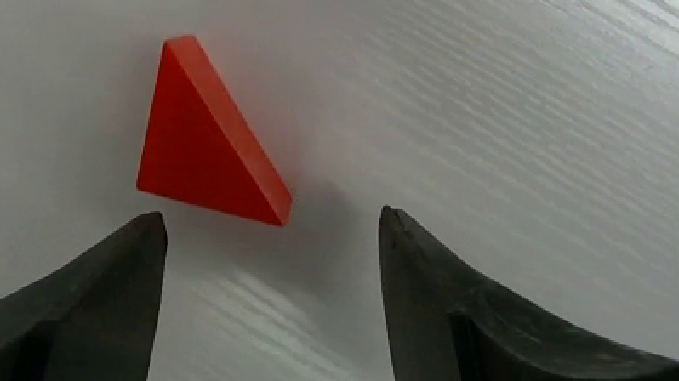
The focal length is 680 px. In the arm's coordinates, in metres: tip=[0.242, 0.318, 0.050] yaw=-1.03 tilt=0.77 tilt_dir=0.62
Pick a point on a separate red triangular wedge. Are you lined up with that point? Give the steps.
Separate red triangular wedge: pixel (206, 160)
Spot straight below the gripper: (270, 227)
Offset right in the image: about -0.014 m
Offset up in the image: about 0.016 m
Image right, in the arm's axes = (cos(yaw), sin(yaw)) = (cos(-1.03), sin(-1.03)) = (0.515, -0.857)
Image up, in the arm's axes = (-sin(yaw), cos(yaw)) = (0.857, 0.515)
Move = offset right * image right + offset up * image up = -0.014 * (0.515, -0.857) + 0.016 * (0.857, 0.515) = (0.007, 0.020) m
Goal = tip + move = (0.242, 0.318) + (0.007, 0.020) = (0.249, 0.338) m
Length of the move = sqrt(0.007^2 + 0.020^2) = 0.021 m
Lined up (within 0.02 m)? 0.021 >= 0.02, so no
